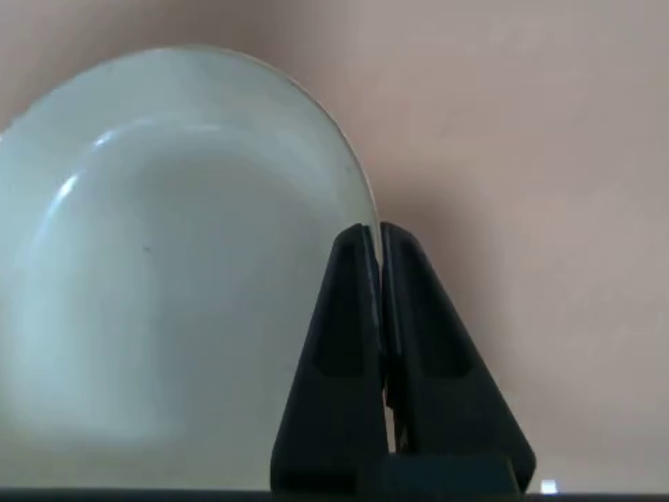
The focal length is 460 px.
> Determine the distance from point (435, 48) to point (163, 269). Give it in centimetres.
11.5
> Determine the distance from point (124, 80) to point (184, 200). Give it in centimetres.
4.0
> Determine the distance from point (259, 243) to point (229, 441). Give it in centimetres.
6.2
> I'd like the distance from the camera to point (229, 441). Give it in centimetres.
14.2
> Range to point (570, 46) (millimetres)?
142
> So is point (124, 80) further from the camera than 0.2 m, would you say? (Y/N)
N
